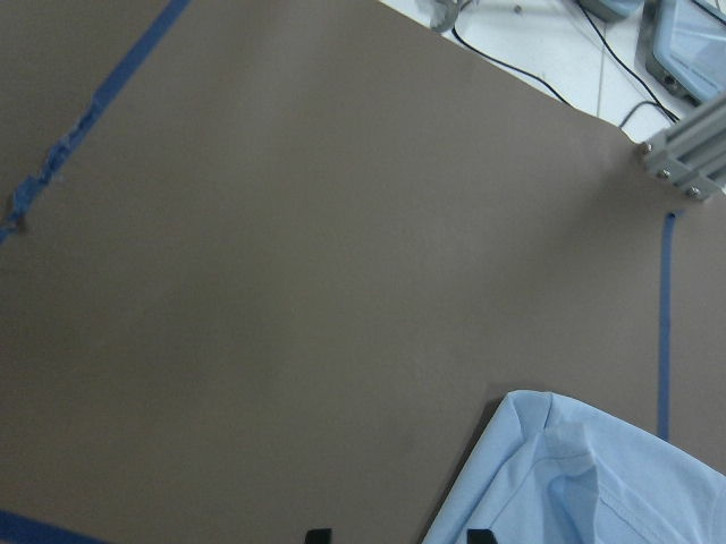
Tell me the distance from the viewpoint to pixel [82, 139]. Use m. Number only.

0.275

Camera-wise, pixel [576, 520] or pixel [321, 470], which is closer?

pixel [321, 470]

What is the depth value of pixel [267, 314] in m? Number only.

0.276

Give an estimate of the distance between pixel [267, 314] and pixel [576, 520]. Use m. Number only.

0.207

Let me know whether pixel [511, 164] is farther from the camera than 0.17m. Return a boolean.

true

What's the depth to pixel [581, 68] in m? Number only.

0.653

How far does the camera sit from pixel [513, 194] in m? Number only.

0.377

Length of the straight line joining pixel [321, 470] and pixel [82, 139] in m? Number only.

0.209

